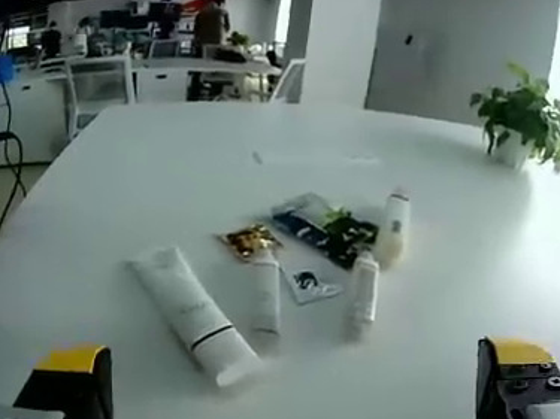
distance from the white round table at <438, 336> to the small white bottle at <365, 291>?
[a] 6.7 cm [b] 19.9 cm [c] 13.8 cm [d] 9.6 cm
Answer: d
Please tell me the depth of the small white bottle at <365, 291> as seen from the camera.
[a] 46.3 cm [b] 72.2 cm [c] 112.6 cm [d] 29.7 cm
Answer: d
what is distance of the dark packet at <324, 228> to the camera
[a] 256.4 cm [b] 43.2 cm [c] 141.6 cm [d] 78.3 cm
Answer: b
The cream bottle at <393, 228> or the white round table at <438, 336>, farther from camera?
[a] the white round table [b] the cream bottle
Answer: b
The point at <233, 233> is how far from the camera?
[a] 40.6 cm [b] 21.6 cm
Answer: a
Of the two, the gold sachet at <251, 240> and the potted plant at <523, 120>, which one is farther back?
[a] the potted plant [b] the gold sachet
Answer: a
